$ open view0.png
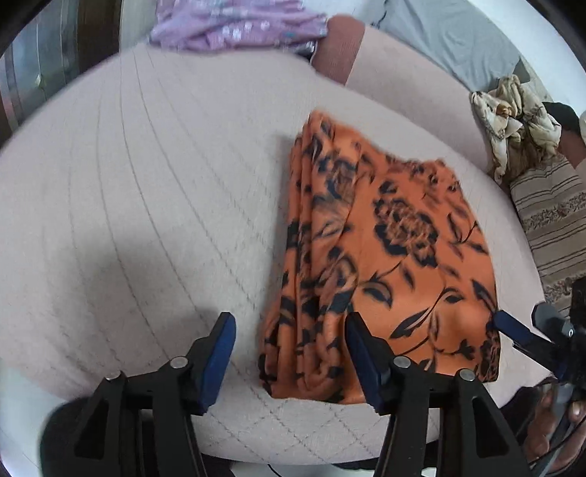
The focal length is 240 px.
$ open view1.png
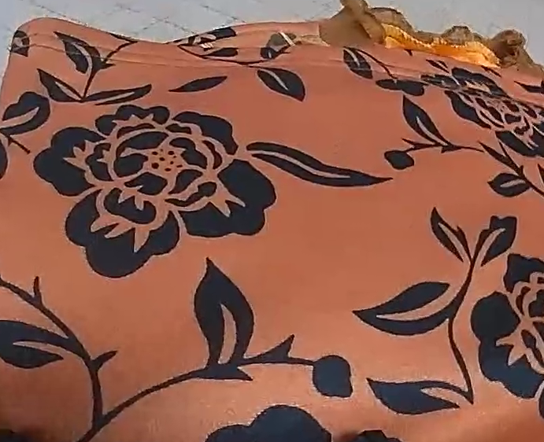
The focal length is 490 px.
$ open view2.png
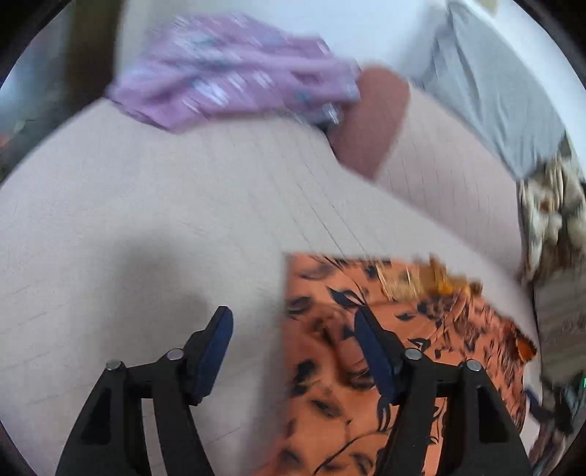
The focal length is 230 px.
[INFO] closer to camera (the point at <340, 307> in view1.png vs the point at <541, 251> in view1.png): The point at <340, 307> in view1.png.
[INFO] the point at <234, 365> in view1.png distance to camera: 120 mm.
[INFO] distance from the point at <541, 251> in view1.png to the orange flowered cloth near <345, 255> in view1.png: 80 mm.
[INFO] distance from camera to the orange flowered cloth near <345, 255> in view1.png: 147 mm.
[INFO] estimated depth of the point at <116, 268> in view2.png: 152 mm.
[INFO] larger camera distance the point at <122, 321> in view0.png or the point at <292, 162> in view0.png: The point at <292, 162> in view0.png.
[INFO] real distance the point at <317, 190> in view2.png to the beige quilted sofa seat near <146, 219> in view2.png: 220 mm.
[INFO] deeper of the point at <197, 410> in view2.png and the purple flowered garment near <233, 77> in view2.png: The purple flowered garment near <233, 77> in view2.png.
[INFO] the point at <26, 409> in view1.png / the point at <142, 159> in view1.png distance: 92 mm.
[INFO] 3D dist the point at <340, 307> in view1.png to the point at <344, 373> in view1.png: 20 mm.
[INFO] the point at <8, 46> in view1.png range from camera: 255 mm.
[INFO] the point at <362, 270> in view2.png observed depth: 224 mm.
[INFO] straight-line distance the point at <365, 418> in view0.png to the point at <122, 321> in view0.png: 194 mm.
